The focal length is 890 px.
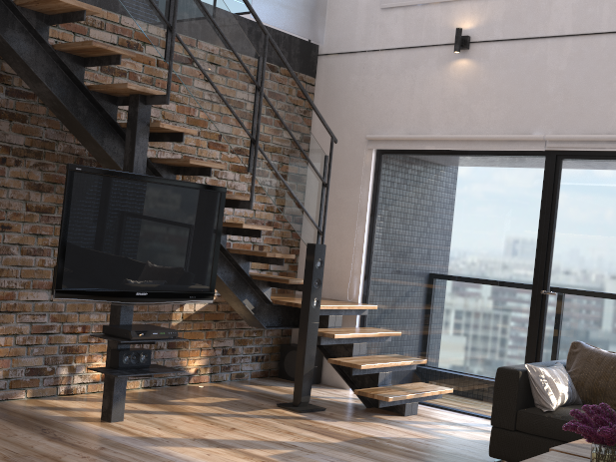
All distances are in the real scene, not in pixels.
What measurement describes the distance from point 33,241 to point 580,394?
363 cm

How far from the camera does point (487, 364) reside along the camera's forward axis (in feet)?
21.9

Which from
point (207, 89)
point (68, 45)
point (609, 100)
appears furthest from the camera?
point (609, 100)

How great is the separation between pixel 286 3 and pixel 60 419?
154 inches

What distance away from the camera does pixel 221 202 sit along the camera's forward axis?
5.76 m

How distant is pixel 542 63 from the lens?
651cm

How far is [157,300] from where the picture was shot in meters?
5.44

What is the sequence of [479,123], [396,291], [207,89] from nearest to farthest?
[207,89] → [479,123] → [396,291]

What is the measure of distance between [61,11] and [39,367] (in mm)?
2336

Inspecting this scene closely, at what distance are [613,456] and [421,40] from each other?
4.38m

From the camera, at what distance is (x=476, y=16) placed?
6898 millimetres

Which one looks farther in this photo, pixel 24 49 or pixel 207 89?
pixel 207 89

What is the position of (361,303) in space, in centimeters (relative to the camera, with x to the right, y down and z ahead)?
(45, 61, 735)

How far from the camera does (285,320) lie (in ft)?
23.2

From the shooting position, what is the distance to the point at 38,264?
5.87 meters

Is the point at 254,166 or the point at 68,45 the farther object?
the point at 254,166

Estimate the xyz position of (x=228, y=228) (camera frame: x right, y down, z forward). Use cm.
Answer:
(-57, -2, 641)

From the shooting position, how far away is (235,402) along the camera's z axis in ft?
21.0

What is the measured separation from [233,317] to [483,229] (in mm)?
2161

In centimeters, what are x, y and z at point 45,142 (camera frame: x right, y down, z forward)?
(-171, -58, 586)

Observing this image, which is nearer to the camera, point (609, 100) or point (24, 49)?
point (24, 49)

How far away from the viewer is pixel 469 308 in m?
6.82

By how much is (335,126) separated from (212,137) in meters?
1.24
